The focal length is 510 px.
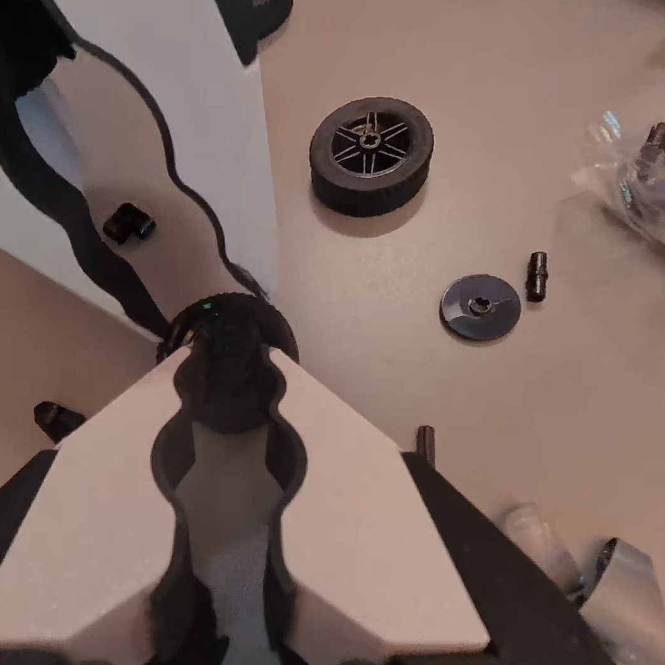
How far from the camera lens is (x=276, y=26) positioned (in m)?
0.246

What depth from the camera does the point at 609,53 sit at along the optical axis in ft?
0.747

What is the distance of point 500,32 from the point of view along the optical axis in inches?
9.33

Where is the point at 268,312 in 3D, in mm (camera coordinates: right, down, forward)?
(-21, -5, 154)

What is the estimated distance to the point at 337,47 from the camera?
240 millimetres

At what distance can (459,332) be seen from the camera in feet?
0.581

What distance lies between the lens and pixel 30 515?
69 mm

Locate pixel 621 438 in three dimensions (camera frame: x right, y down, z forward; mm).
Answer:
(80, 33, 164)

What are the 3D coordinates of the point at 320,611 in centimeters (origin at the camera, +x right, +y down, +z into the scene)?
(-0.2, 3.7, 6.4)

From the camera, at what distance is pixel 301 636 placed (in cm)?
6.8

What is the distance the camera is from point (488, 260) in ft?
0.628

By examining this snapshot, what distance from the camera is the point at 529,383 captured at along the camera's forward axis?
6.76 inches

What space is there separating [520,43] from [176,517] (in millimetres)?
229
